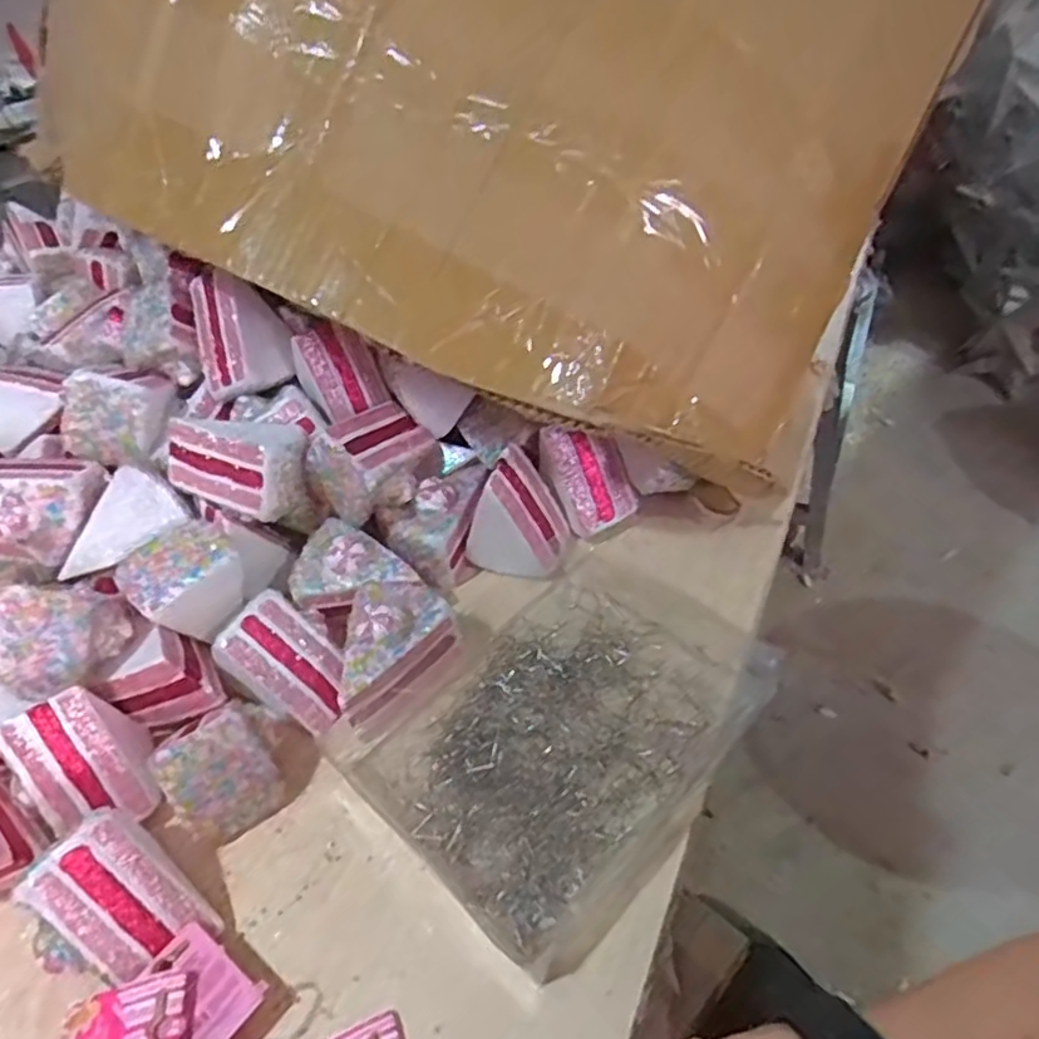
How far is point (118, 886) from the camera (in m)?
0.34
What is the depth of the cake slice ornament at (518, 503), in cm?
52.2
